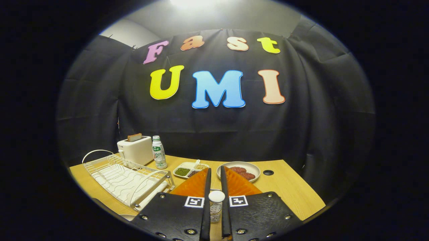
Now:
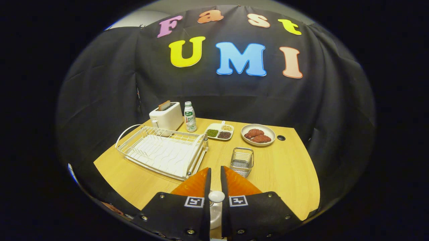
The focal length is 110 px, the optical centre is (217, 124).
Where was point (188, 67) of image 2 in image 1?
[165, 100]
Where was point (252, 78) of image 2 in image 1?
[230, 110]
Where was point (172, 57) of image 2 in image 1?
[151, 88]
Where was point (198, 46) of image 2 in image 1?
[176, 76]
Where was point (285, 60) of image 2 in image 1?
[265, 85]
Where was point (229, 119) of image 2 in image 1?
[205, 158]
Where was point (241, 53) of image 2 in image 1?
[218, 82]
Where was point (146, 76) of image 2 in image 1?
[127, 106]
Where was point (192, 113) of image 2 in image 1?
[160, 148]
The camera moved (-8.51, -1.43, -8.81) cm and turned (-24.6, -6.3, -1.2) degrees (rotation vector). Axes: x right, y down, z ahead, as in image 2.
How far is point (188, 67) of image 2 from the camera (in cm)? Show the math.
Same point in image 1: (165, 100)
Lens distortion: too large to triangulate
Estimated depth ≈ 68.7 cm
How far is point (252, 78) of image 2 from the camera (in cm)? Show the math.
Same point in image 1: (230, 110)
Lens distortion: too large to triangulate
Estimated depth ≈ 66.6 cm
